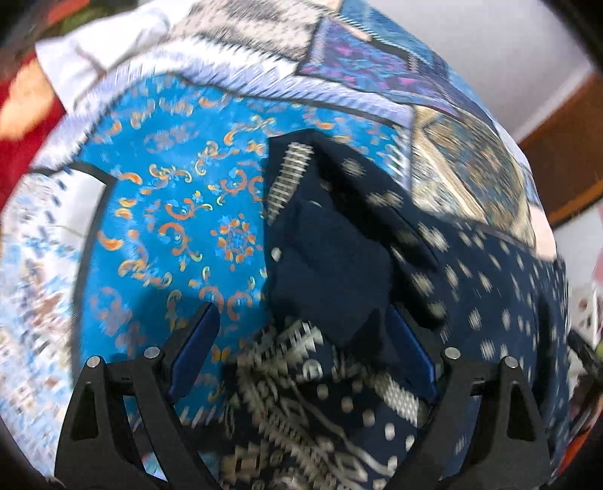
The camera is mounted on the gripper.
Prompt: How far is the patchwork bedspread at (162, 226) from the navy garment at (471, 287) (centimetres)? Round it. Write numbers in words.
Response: Twenty-one centimetres

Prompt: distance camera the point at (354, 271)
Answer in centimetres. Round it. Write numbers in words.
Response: Fourteen centimetres

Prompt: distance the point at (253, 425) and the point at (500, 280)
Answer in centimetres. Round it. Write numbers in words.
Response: Twenty-one centimetres

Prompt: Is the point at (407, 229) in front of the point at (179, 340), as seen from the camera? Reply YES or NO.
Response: NO

